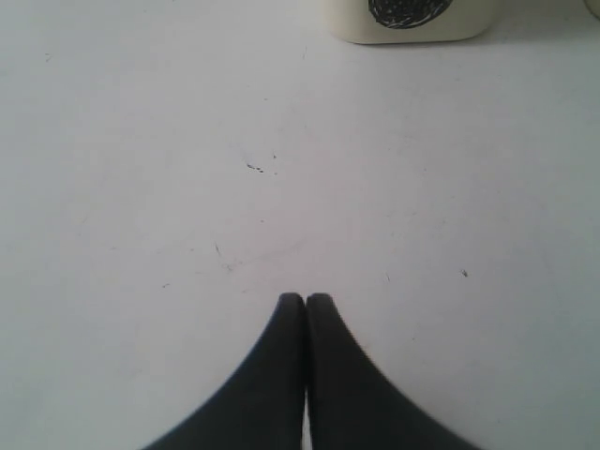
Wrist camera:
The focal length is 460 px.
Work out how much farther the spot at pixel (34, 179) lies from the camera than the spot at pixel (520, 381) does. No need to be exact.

Approximately 11 centimeters.

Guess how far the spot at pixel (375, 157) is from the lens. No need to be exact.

Somewhere near 31 centimeters.

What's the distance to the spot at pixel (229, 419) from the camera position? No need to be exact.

7 centimeters from the camera.

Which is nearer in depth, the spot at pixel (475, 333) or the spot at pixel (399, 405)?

The spot at pixel (399, 405) is closer to the camera.

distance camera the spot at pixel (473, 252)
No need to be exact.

Estimated at 25 centimeters.

